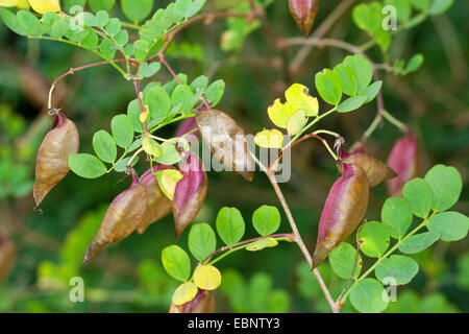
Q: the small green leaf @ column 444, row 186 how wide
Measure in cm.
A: 1.7 cm
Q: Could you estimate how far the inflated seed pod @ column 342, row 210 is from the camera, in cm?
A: 41.9 cm
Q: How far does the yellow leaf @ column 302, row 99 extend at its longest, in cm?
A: 1.9 cm
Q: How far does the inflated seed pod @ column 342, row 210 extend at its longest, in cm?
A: 5.4 cm
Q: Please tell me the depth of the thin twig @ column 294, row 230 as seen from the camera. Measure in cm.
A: 42.1 cm
